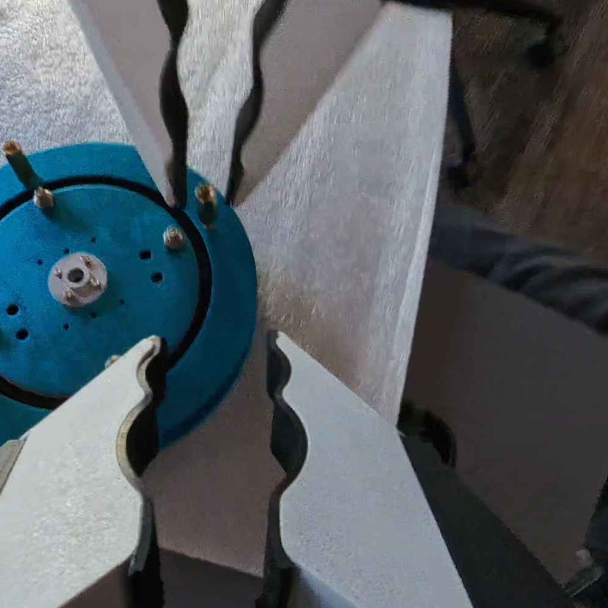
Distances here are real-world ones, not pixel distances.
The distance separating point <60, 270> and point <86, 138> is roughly 3 inches.
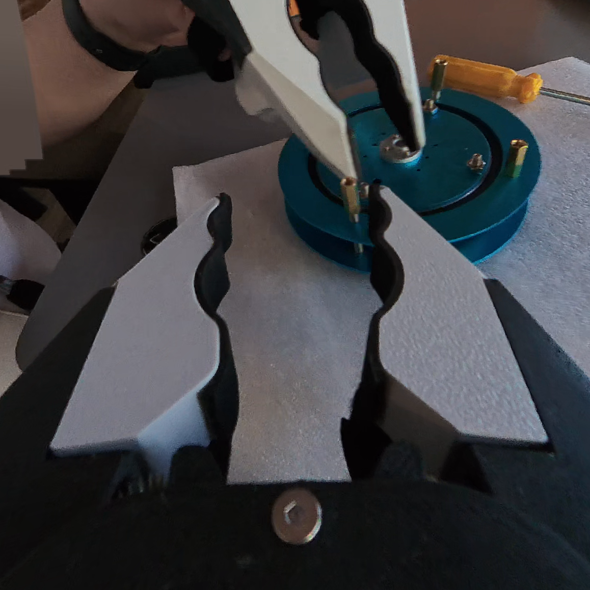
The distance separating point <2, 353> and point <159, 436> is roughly 8 inches.
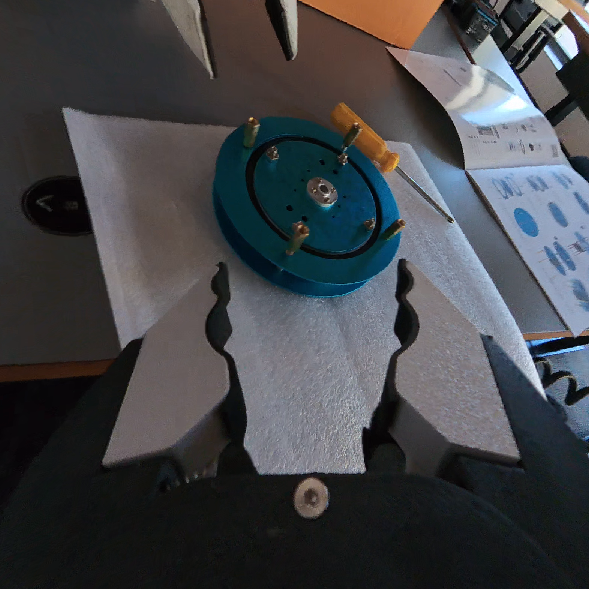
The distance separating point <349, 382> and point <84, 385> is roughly 5 inches.
